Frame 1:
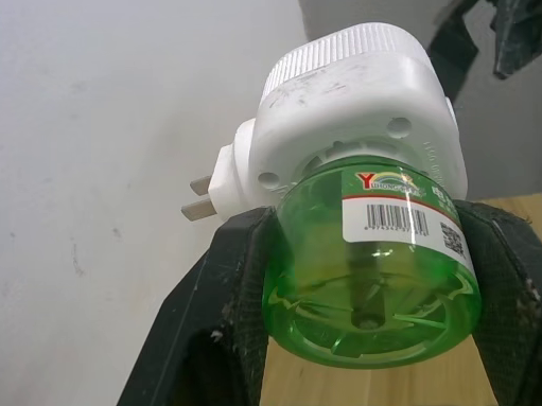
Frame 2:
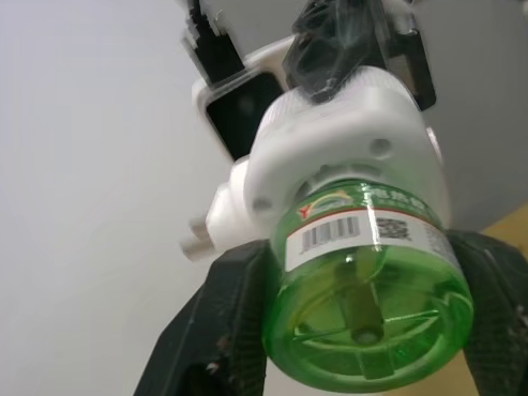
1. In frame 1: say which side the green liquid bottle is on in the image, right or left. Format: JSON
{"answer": "right"}
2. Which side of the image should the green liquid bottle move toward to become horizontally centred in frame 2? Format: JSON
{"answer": "left"}
